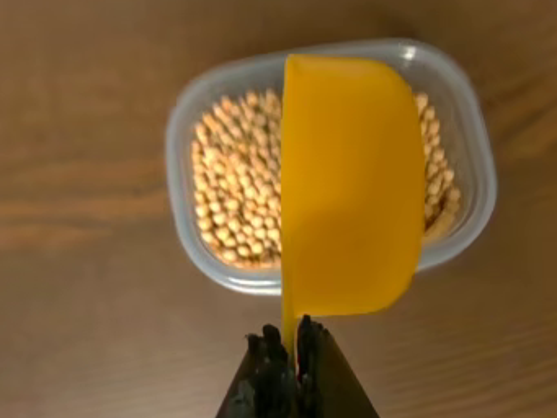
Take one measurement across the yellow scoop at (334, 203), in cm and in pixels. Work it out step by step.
Real size ≈ 2.8 cm
Endpoints: (281, 203), (422, 203)
Size in pixels = 422 − 281 = 141 px
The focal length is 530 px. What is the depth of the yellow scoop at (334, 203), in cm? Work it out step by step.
Distance from the camera = focal length × real size ÷ size in pixels = 530 × 2.8 ÷ 141 = 10.5 cm
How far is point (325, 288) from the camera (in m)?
0.099
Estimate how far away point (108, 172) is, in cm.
33.9
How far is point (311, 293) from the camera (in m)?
0.099
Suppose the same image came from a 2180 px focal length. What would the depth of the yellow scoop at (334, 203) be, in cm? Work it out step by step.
Distance from the camera = focal length × real size ÷ size in pixels = 2180 × 2.8 ÷ 141 = 43.3 cm
